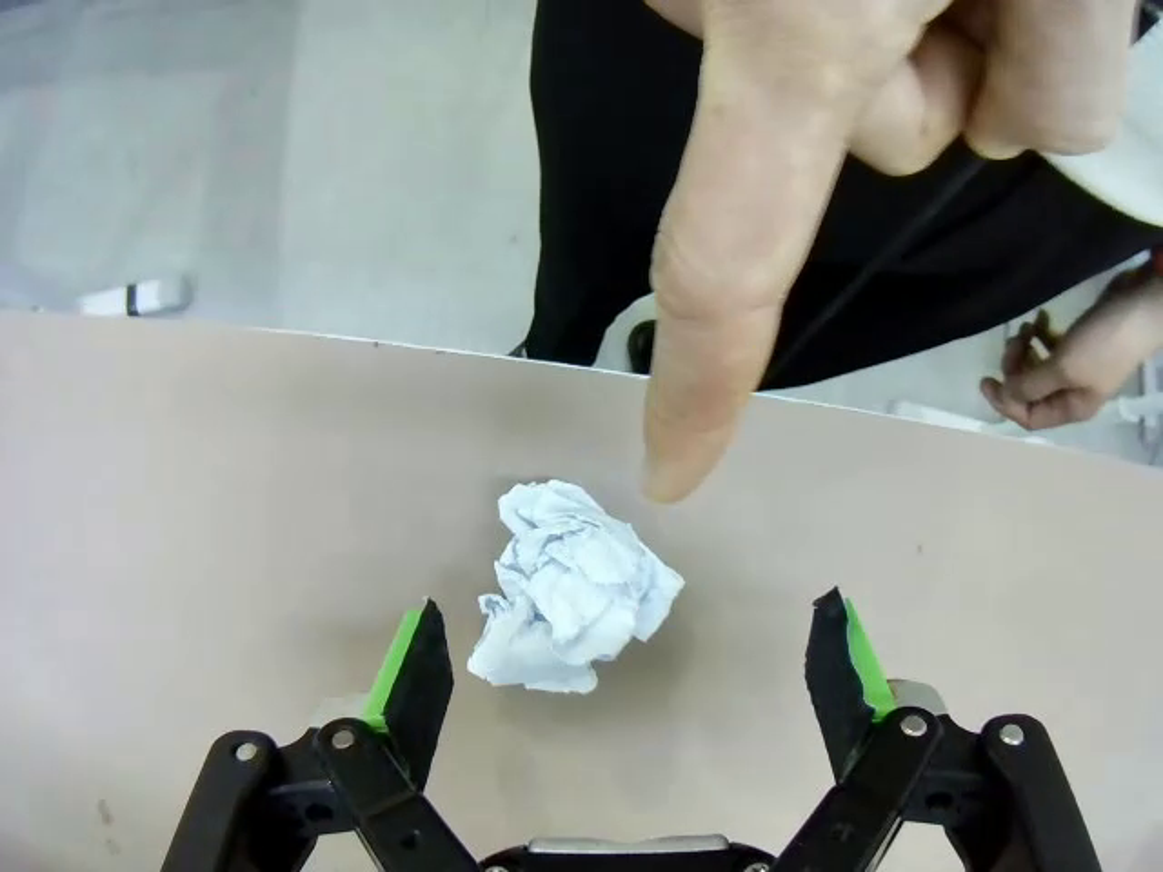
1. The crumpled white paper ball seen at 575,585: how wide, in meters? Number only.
0.047
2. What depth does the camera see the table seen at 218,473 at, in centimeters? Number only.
17.6
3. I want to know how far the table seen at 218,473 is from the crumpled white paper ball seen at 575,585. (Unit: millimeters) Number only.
112
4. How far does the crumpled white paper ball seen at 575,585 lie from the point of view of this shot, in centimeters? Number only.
15.7
